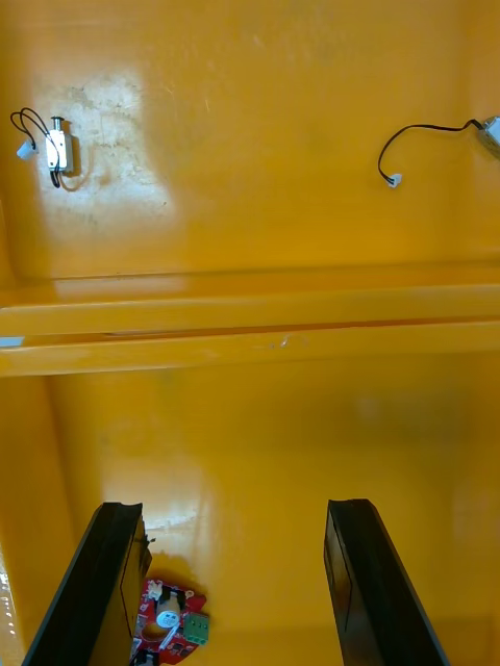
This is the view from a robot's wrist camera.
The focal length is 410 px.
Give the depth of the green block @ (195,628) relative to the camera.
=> 11.2 in.
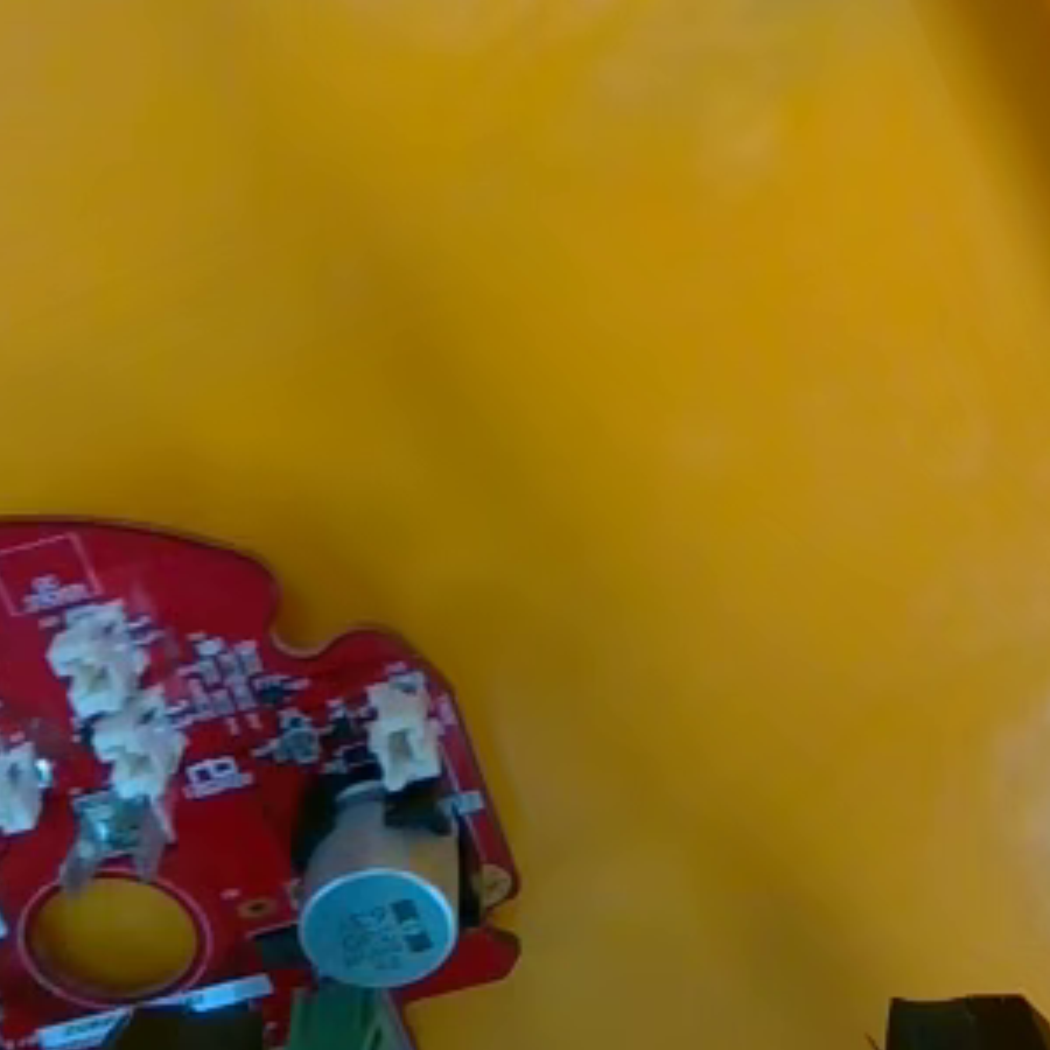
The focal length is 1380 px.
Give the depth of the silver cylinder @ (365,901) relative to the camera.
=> 5.4 in.
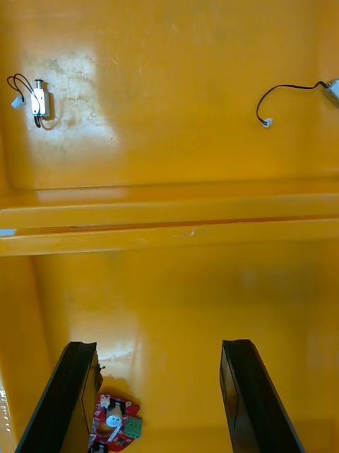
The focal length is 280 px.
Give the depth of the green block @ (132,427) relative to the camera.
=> 11.2 in.
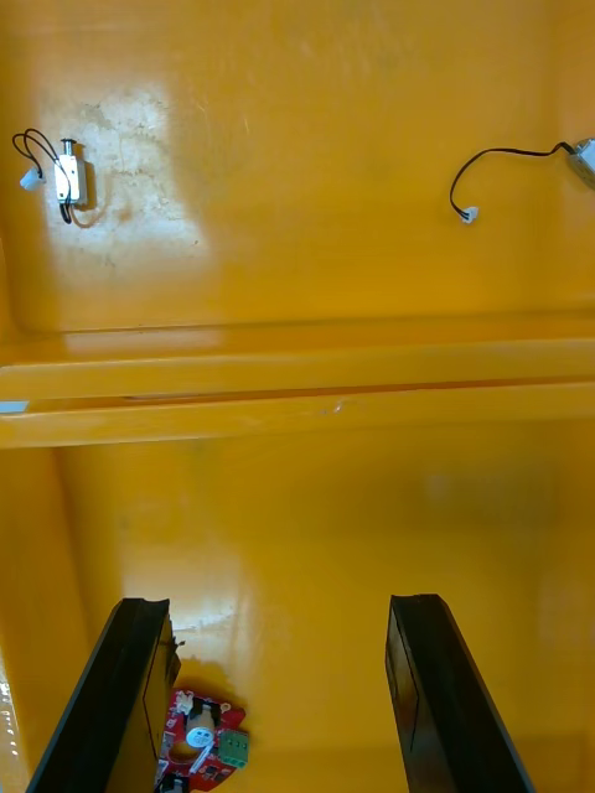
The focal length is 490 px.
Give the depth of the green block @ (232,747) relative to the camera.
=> 11.2 in.
